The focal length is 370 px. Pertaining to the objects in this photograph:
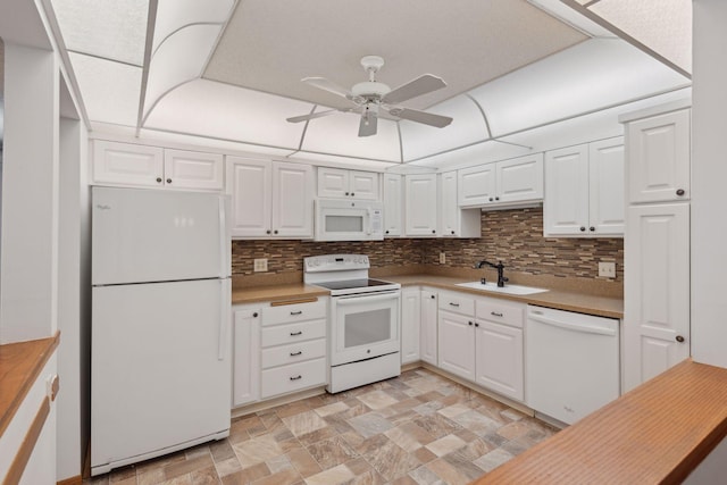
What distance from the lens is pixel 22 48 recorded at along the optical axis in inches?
52.8

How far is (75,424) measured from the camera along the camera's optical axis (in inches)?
81.8

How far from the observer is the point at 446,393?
326 centimetres

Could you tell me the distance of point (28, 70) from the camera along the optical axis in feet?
4.41

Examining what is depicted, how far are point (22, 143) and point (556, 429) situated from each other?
3364 mm

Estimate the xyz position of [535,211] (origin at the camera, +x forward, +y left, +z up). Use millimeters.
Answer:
(3463, -1614, 288)

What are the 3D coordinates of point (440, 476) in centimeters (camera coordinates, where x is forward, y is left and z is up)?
(216, -45, -137)

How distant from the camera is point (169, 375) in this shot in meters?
2.35

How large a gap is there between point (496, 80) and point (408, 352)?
8.44 ft

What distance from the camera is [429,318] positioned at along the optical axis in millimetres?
3719

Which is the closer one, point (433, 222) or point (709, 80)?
point (709, 80)

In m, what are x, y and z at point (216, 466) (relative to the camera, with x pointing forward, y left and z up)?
(2.28, 0.91, -1.38)

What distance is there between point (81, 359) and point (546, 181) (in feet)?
11.5

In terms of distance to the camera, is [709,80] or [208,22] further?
[208,22]

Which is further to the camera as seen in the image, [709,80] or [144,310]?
[144,310]

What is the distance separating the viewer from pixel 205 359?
2480 millimetres

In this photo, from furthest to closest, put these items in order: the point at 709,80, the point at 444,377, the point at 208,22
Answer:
1. the point at 444,377
2. the point at 208,22
3. the point at 709,80

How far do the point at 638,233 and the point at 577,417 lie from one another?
129 centimetres

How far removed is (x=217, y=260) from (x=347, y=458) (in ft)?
5.06

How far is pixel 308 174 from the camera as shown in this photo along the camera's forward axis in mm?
3482

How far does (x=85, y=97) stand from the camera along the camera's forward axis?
82.4 inches

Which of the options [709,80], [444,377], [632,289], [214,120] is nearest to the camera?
[709,80]

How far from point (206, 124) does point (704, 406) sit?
10.6 feet
